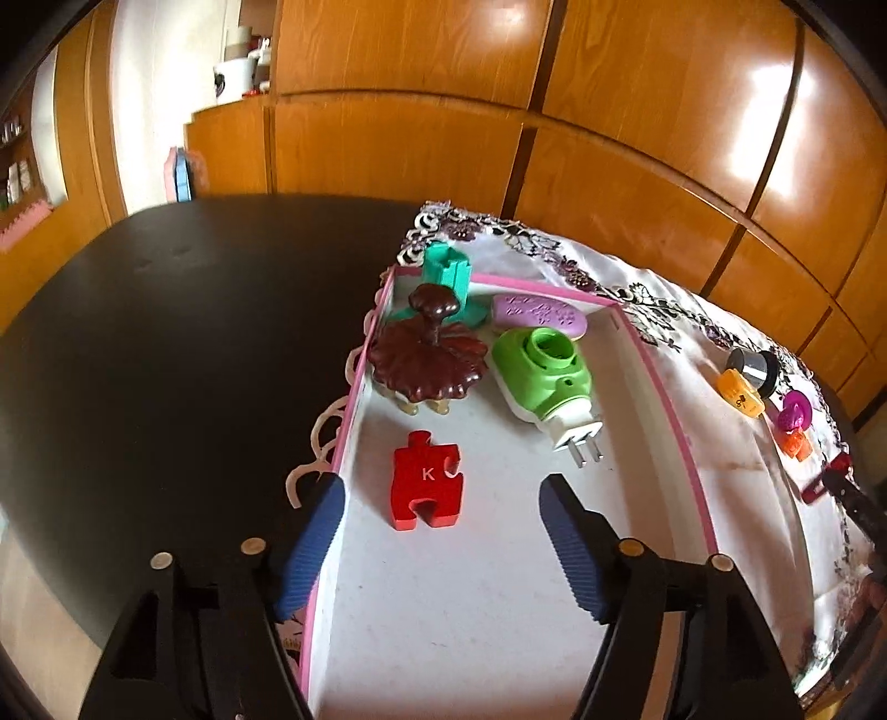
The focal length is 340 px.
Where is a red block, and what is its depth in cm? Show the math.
Pixel: (426, 476)
Edge pixels: (393, 480), (463, 480)
Apparent span = 463 − 393 = 70 px
True span ≈ 3.2 cm
Depth = focal length × true span ÷ apparent span = 340 × 3.2 ÷ 70 = 15.5 cm
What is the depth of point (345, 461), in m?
0.147
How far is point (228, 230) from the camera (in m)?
0.339
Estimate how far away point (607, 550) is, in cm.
7.1
